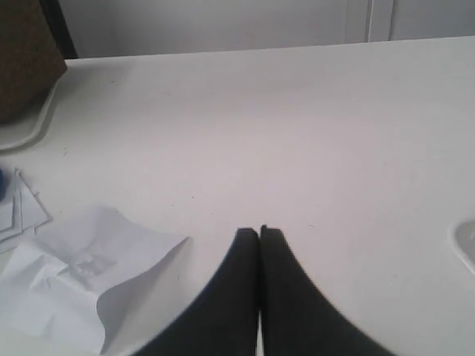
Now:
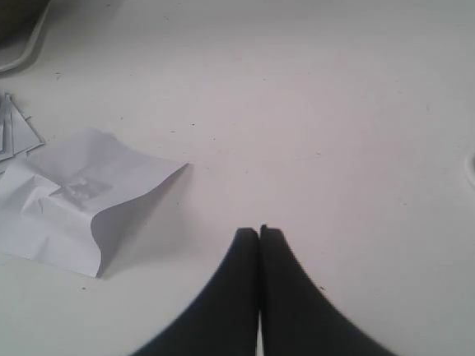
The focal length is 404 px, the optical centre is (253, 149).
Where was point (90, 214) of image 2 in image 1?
[96, 294]
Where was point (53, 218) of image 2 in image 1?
[60, 296]
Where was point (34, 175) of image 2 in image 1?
[43, 254]
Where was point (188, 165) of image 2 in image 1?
[187, 239]
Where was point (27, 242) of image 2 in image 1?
[34, 320]
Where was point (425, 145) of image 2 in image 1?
[410, 215]
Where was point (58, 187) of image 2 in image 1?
[66, 265]
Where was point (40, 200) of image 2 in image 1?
[48, 279]
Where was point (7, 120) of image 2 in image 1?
[17, 196]
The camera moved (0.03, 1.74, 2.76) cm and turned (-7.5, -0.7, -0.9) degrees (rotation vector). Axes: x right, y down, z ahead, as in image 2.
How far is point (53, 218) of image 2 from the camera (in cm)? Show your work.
Same point in image 1: (60, 296)
Lens distortion: small
Corrected for the turn = (60, 296) rotated by (7.5, 0.7, 0.9) degrees = (71, 235)
Shift in x = 71 - 53 = 18 px
Pixels from centre = 71 - 253 = -182 px
Depth = (focal length × move right - pixels from centre × move ahead) / shift = (404 × 0.03 - (-182) × 2.76) / 18 = (12.12 - (-502.32)) / 18 = 514.44 / 18 = 28.6 cm
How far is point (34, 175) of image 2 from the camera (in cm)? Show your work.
Same point in image 1: (43, 254)
Lens distortion: small
Corrected for the turn = (43, 254) rotated by (7.5, 0.7, 0.9) degrees = (53, 195)
Shift in y = 195 - 175 = 20 px
Pixels from centre = 195 - 149 = 46 px
Depth = (focal length × move down - pixels from centre × move ahead) / shift = (404 × 1.74 - 46 × 2.76) / 20 = (702.96 - 126.96) / 20 = 576 / 20 = 28.8 cm
